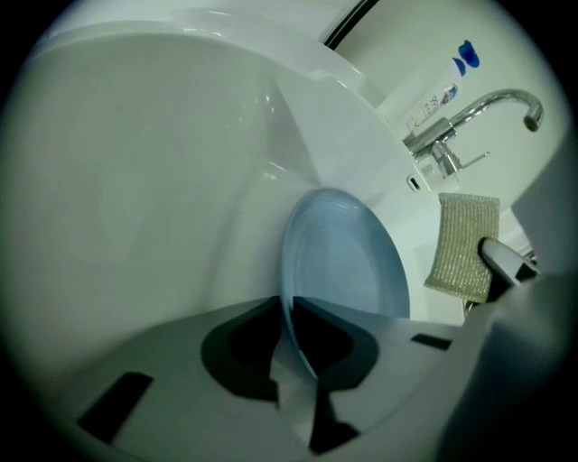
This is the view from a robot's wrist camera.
> Verify: the point at (378, 223) has smaller depth from the camera than the point at (275, 167).
No.
> Along the camera's viewing axis, how much farther is the point at (397, 199) than the point at (280, 146)? Report lengths in inches.
2.6
> Compute the depth of the point at (408, 219) in camera coordinates. Report lengths in inches.
10.2
